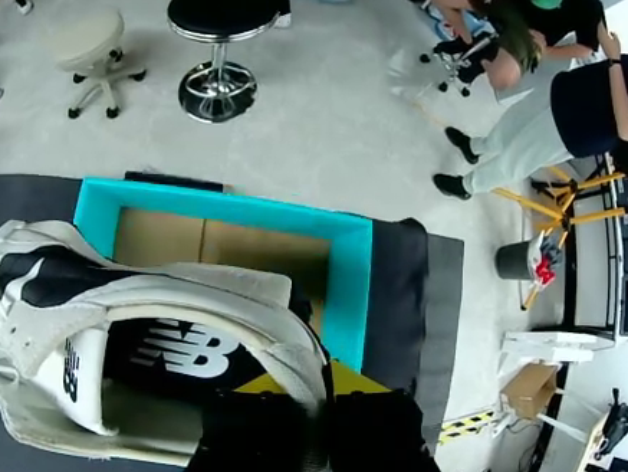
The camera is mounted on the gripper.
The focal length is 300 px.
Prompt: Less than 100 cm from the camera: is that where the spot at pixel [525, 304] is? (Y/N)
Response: N

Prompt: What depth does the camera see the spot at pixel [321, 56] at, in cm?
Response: 148.9 cm

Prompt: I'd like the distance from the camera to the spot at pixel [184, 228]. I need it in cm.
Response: 43.7 cm

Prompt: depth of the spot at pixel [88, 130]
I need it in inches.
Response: 41.7 in

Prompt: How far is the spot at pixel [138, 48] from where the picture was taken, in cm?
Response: 117.1 cm

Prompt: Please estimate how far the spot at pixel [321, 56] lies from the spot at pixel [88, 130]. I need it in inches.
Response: 50.1 in

